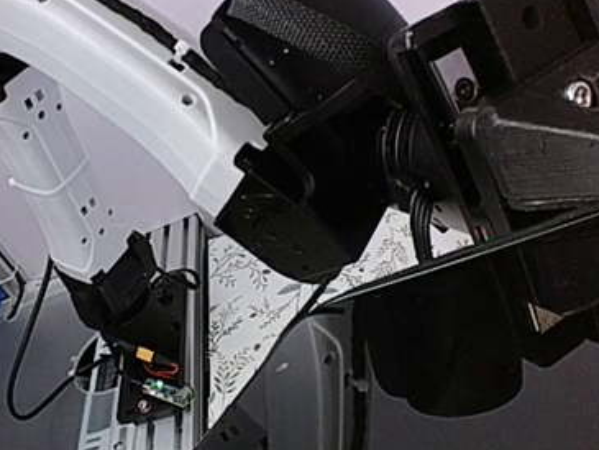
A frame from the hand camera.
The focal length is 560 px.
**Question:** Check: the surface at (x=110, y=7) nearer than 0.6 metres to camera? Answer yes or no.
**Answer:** yes

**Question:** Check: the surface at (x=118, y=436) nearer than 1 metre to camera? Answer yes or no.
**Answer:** yes

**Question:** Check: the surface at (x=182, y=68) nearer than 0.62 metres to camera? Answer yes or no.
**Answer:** yes

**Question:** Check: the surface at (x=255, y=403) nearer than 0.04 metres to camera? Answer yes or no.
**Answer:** no

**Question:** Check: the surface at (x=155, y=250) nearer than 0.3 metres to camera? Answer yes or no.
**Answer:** no

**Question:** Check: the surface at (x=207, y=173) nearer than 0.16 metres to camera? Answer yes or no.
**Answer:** no

